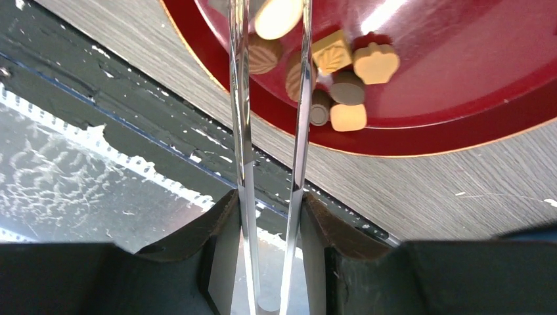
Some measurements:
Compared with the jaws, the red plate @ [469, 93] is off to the right.
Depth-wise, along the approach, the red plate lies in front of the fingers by 0.09 m.
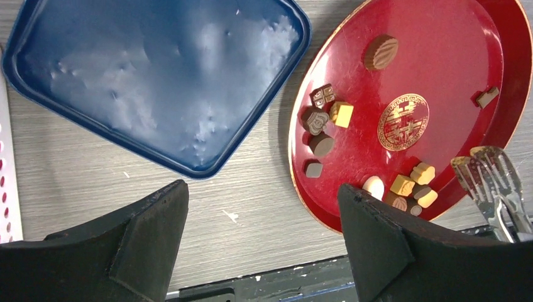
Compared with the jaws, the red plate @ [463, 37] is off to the right.
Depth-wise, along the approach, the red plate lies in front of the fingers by 0.20 m.
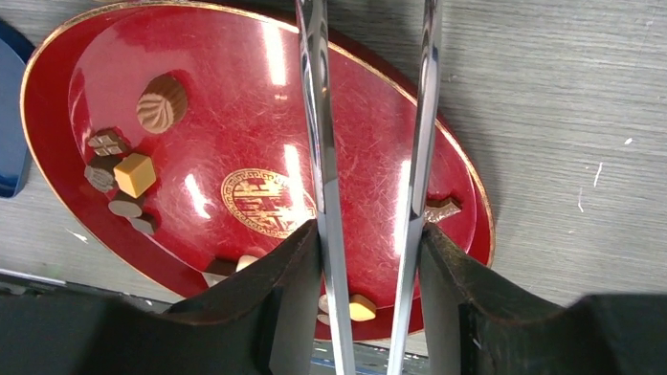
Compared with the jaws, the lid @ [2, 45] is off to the left.
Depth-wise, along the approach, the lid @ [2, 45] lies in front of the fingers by 0.13 m.
